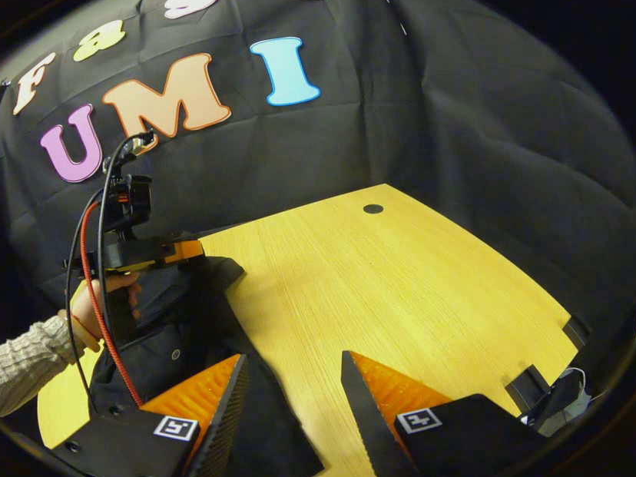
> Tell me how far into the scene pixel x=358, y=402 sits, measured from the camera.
About 4.0 in from the camera.
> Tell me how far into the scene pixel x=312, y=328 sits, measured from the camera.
About 13.8 in from the camera.
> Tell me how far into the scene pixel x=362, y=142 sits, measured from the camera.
About 30.2 in from the camera.
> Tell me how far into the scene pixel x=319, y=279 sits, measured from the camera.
About 17.7 in from the camera.
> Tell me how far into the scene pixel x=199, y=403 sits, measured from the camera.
About 3.0 in from the camera.
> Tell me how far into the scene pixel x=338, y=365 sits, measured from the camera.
About 11.4 in from the camera.
